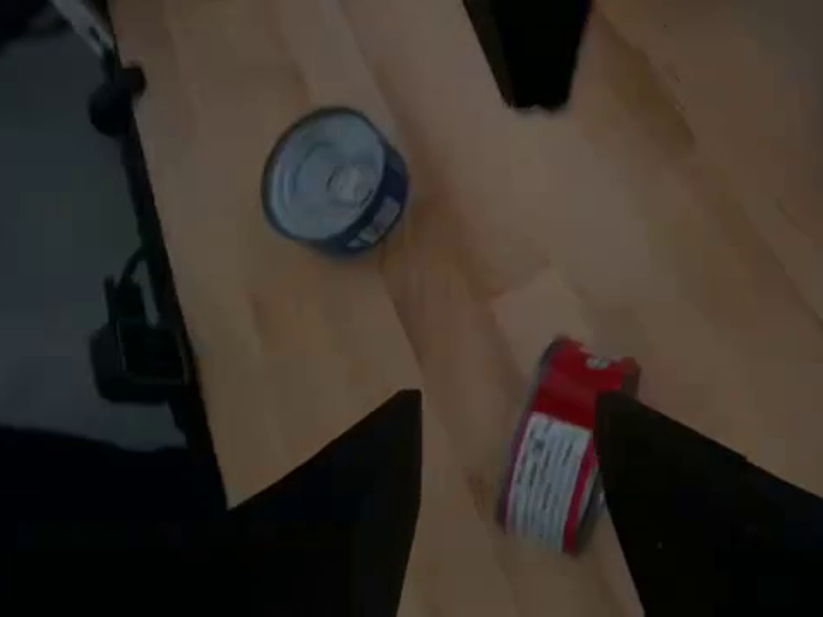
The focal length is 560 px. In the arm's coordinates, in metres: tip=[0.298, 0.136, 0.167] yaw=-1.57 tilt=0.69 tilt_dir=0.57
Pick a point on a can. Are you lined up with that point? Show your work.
Can: pixel (336, 182)
Going straight down, the gripper lands at: (626, 418)
Gap right in the image ≈ -0.150 m
Gap up in the image ≈ 0.134 m
Image right, in the arm's axes = (cos(yaw), sin(yaw)) = (cos(-1.57), sin(-1.57)) = (0.001, -1.000)
Image up, in the arm's axes = (-sin(yaw), cos(yaw)) = (1.000, 0.001)
Move = gap right × image right + gap up × image up = -0.150 × (0.001, -1.000) + 0.134 × (1.000, 0.001) = (0.134, 0.150) m
Goal = tip + move = (0.298, 0.136) + (0.134, 0.150) = (0.432, 0.286) m
Distance to move = √(0.134² + 0.150²) = 0.201 m
Lined up (within 0.02 m)? 0.201 ≥ 0.02, so no
